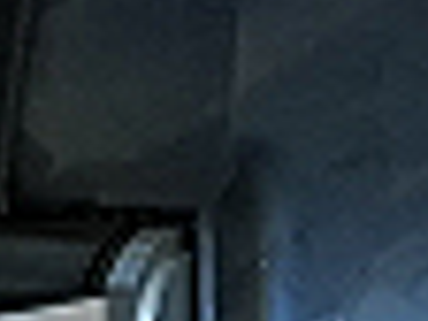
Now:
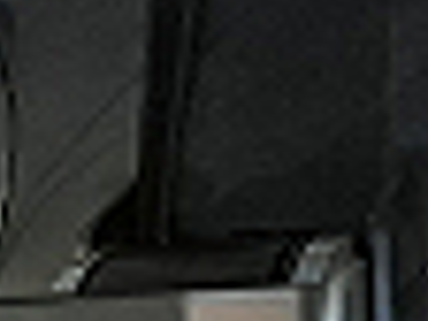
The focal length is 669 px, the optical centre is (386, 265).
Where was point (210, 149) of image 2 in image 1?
[53, 109]
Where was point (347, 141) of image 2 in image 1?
[194, 117]
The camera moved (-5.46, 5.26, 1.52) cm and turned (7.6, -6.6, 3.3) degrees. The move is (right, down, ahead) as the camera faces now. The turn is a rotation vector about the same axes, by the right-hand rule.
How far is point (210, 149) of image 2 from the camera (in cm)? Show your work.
Same point in image 1: (53, 109)
Lens distortion: small
With the camera's turn undone = (53, 109) rotated by (-7.6, 6.6, -3.3) degrees = (144, 221)
Shift in y = 221 − 149 = 72 px
Pixels from centre = 221 − 265 = -44 px
Depth = (focal length × move down − pixels from centre × move ahead) / shift = (669 × 5.26 − (-44) × 1.52) / 72 = (3518.94 − (-66.88)) / 72 = 3585.82 / 72 = 49.8 cm
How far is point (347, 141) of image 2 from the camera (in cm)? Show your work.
Same point in image 1: (194, 117)
Lens distortion: small
With the camera's turn undone = (194, 117) rotated by (-7.6, 6.6, -3.3) degrees = (273, 219)
Shift in y = 219 − 141 = 78 px
Pixels from centre = 219 − 265 = -46 px
Depth = (focal length × move down − pixels from centre × move ahead) / shift = (669 × 5.26 − (-46) × 1.52) / 78 = (3518.94 − (-69.92)) / 78 = 3588.86 / 78 = 46.0 cm
